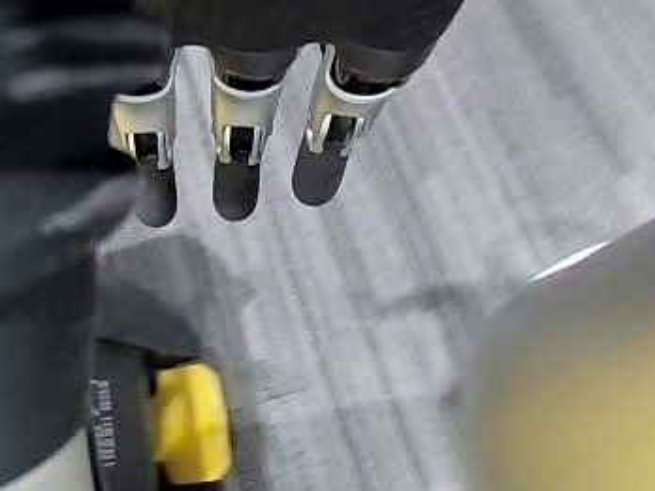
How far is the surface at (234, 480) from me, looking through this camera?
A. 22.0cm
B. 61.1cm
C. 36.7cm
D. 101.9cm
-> B
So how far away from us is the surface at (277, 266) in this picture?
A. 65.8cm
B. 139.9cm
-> A
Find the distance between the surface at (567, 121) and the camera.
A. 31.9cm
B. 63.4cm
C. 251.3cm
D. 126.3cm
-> B
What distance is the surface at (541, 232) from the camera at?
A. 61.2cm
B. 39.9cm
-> A
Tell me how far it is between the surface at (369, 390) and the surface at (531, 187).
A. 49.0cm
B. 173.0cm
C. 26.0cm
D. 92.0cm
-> C
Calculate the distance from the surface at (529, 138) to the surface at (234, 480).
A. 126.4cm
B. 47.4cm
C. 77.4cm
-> B
